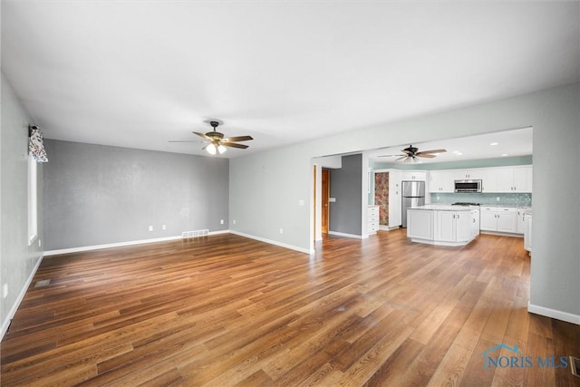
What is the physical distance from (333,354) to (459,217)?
5647mm

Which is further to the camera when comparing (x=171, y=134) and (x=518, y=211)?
(x=518, y=211)

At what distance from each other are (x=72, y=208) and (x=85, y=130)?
2098 mm

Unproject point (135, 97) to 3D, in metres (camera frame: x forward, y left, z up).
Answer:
(2.90, 1.91, 1.19)

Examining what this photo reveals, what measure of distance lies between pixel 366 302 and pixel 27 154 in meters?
5.17

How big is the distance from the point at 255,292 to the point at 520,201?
911 centimetres

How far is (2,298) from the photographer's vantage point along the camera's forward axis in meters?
2.29

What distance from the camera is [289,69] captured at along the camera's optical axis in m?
2.25

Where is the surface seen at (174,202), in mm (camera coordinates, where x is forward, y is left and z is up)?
(6883, 3383, -265)

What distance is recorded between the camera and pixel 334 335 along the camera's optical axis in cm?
223

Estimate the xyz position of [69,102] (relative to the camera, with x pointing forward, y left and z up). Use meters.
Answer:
(3.13, 2.94, 1.21)

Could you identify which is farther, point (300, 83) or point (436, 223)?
point (436, 223)

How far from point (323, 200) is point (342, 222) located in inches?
37.4

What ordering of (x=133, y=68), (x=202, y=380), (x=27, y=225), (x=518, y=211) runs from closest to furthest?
(x=202, y=380) < (x=133, y=68) < (x=27, y=225) < (x=518, y=211)

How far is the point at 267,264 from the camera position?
14.8ft

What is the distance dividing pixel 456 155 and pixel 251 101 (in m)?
7.11

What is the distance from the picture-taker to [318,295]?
3.12 meters

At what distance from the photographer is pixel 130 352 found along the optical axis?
2.02m

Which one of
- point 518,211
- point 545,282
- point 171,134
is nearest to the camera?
point 545,282

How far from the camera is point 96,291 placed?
10.7ft

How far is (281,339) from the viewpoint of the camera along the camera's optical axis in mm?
2182

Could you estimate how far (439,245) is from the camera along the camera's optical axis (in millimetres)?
6051

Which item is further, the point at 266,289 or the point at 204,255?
the point at 204,255
